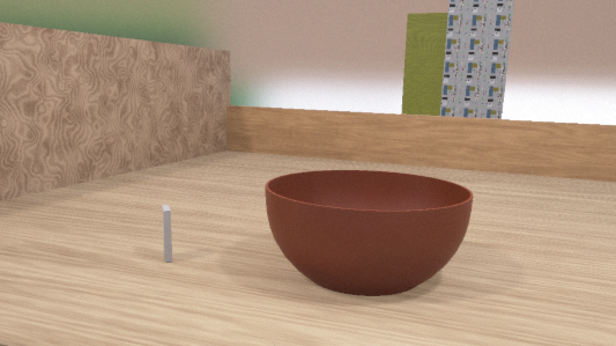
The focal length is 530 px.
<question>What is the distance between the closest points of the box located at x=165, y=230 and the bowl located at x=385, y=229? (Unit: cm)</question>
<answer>8.9</answer>
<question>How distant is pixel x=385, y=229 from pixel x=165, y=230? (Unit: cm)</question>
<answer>21.4</answer>
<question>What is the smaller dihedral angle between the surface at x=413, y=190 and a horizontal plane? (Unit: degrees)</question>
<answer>86</answer>
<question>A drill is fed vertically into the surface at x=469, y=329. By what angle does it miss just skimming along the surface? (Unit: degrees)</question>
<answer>90</answer>
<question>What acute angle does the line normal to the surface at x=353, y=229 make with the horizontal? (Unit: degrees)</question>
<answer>4</answer>
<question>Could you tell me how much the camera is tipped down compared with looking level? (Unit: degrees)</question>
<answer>10</answer>
